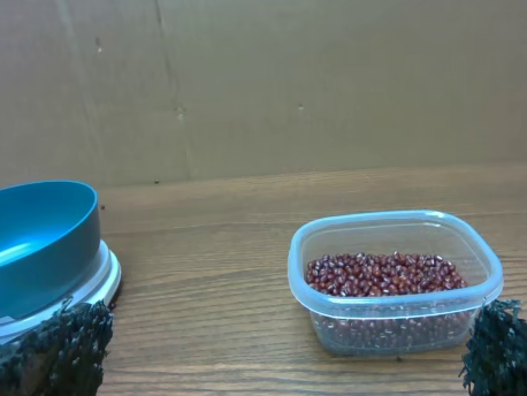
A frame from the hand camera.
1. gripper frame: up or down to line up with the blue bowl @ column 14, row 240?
down
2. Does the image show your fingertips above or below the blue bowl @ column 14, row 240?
below
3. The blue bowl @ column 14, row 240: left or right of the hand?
left
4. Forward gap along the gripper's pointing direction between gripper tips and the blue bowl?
260 mm
